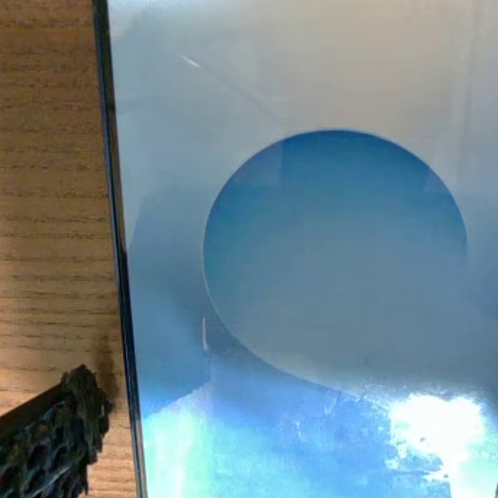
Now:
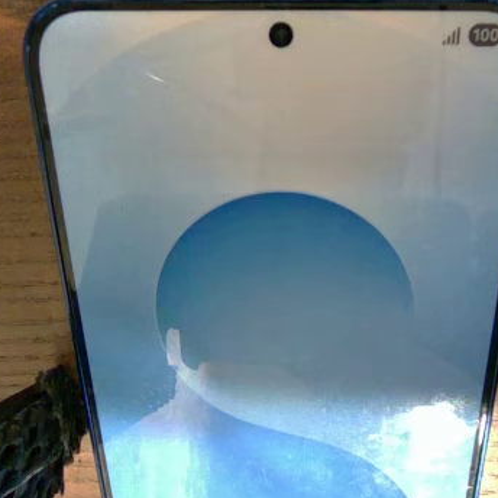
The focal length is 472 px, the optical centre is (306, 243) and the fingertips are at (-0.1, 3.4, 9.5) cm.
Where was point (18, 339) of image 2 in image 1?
[69, 319]
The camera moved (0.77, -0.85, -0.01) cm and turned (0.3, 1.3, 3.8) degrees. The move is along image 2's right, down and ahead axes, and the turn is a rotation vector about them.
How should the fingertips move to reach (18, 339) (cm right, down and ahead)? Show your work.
Match in image 1: (69, 319)
Lens distortion: small
Corrected for the turn = (69, 319) rotated by (-0.3, -1.3, -3.8) degrees = (61, 339)
Parallax in x = 61 - 18 = 43 px
Pixels from centre = 61 - 306 = -245 px
Depth = (focal length * move right - pixels from centre * move ahead) / parallax = (472 * 0.77 - (-245) * (-0.01)) / 43 = (363.44 - 2.45) / 43 = 360.99 / 43 = 8.4 cm
Right of the camera = (x - centre x) * depth / focal length = (18 - 306) * 8.4 / 472 = -5.1 cm
Down from the camera = (y - centre y) * depth / focal length = (339 - 243) * 8.4 / 472 = 1.7 cm
Offset = (right, down, depth) - fingertips = (-5.1, 1.7, 8.4) - (-0.1, 3.4, 9.5) = (-5.0, -1.7, -1.1) cm
Would the fingertips close on that exact spot? no
